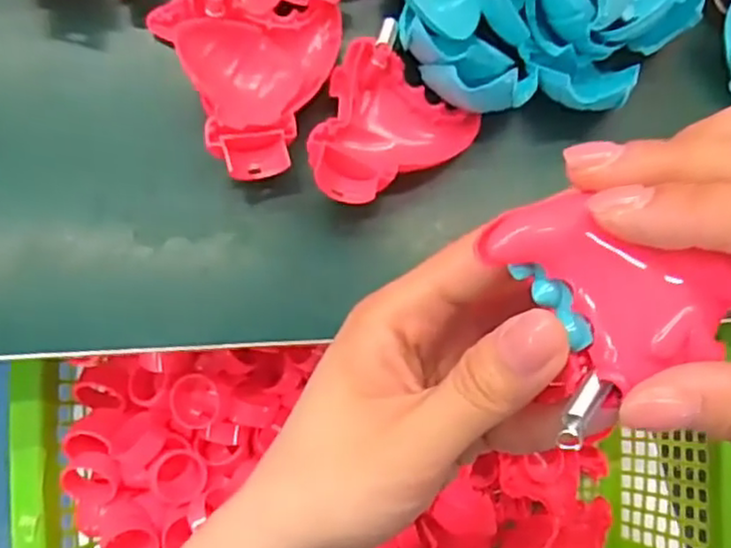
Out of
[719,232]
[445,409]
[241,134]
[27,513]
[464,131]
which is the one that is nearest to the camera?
[719,232]

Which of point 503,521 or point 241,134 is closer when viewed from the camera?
point 241,134

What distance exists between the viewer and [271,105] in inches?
10.47

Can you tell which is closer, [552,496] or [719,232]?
[719,232]

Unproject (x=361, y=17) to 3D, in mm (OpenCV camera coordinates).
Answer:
(0, -107, 306)

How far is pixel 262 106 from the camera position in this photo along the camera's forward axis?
26.4 cm

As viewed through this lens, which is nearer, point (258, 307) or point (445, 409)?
point (445, 409)

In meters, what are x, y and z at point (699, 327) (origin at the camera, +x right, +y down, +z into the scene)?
(0.076, 0.012, 0.146)

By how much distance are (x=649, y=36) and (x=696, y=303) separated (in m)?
0.174

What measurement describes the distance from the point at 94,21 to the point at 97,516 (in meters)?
0.222

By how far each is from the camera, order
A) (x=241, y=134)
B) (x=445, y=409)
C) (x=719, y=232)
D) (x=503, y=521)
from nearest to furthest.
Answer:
(x=719, y=232) → (x=445, y=409) → (x=241, y=134) → (x=503, y=521)

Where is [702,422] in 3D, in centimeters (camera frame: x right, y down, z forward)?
(7.4, 3.2, 13.8)

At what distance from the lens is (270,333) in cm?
27.4

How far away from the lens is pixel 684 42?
0.955 feet

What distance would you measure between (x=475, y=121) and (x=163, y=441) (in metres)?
0.200

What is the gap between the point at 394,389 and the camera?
0.186 metres

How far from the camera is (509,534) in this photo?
0.369m

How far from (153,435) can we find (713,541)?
0.279 meters

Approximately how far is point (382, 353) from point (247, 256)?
0.103 metres

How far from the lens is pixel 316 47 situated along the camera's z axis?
0.909 feet

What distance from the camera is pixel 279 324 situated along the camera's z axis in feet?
0.904

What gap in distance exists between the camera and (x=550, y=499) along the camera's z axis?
0.376 metres

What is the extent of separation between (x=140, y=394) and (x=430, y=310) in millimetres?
191
